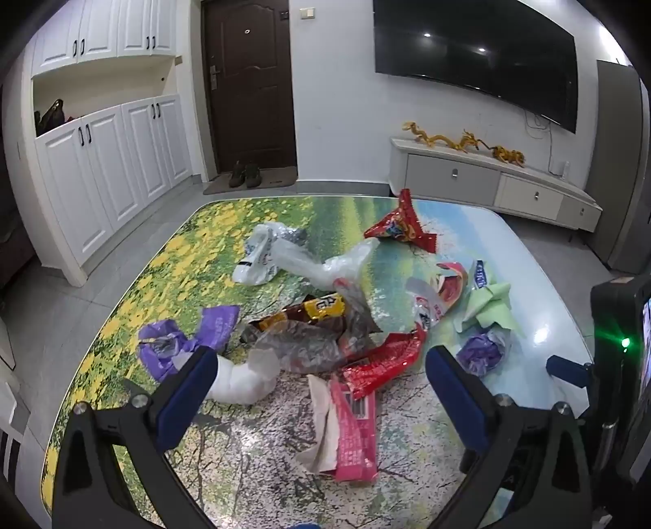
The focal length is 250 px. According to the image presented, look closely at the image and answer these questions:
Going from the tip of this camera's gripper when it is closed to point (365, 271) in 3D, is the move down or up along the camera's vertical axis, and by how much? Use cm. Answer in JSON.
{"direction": "up", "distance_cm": 3.8}

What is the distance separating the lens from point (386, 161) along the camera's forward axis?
1.439 metres

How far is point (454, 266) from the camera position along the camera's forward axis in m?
0.225

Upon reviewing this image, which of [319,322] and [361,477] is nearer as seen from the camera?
[361,477]

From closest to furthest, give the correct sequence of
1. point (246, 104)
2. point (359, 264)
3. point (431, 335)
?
point (431, 335) < point (359, 264) < point (246, 104)

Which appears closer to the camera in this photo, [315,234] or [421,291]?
[421,291]

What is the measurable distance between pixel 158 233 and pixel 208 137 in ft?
3.849

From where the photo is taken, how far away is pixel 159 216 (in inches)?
61.90

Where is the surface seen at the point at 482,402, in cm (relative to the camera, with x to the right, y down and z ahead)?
(5.2, 4.2, 6.1)

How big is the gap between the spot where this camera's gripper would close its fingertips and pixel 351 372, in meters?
0.046

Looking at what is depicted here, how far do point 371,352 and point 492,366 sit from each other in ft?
0.343

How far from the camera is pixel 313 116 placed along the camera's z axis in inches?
52.12

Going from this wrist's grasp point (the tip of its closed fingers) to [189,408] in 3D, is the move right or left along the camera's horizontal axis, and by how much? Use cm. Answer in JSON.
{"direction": "left", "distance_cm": 4.9}

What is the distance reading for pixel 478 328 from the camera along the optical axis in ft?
0.619

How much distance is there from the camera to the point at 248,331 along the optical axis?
0.190 meters

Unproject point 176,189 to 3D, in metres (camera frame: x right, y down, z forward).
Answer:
(-1.292, -0.751, 1.858)

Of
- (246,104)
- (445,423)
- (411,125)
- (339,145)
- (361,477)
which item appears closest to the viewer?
(361,477)

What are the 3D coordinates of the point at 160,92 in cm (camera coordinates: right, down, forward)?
(-147.7, -165.6, 145.6)

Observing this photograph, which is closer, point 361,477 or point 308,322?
point 361,477

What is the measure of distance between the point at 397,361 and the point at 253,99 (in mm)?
2349

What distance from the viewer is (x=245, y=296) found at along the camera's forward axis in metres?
0.249

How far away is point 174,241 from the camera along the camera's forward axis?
0.347 m

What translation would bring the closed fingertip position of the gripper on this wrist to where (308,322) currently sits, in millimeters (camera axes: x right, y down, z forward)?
(-10, 1, 57)

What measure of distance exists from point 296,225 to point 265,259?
112 millimetres

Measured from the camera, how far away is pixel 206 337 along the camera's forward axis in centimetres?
18.1

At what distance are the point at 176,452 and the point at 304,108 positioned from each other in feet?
5.381

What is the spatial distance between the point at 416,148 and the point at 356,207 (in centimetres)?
99.0
